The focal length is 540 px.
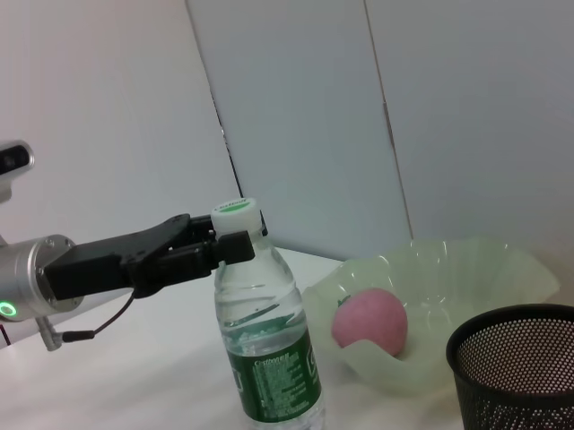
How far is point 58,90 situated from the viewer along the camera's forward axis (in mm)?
756

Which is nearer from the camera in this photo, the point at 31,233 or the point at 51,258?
the point at 51,258

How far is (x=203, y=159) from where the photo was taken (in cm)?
88.2

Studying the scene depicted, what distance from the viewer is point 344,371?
1.558 feet

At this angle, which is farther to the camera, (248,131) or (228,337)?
(248,131)

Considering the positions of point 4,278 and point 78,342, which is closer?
point 4,278

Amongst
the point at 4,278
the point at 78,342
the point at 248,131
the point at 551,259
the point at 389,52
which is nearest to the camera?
the point at 4,278

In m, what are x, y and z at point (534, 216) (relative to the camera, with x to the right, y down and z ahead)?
(0.207, 0.000, 0.472)

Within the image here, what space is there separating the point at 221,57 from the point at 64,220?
32.9 centimetres

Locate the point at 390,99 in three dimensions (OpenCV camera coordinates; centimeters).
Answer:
(10.0, -12.0, 56.1)

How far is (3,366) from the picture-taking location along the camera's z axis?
2.222 ft

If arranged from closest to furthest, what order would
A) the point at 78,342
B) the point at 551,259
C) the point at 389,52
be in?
1. the point at 551,259
2. the point at 389,52
3. the point at 78,342

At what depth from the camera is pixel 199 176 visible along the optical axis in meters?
0.881

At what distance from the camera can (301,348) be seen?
37.4 centimetres

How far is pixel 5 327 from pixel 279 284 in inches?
21.88

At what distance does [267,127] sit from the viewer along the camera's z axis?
77.8 centimetres

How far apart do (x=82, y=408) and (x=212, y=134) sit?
482 millimetres

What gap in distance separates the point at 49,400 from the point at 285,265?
1.099 ft

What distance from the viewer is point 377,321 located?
1.474 ft

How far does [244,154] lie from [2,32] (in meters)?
0.365

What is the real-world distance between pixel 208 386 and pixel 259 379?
0.160 m

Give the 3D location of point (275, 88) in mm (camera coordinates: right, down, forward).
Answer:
(-23, -171, 725)

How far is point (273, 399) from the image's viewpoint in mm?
370
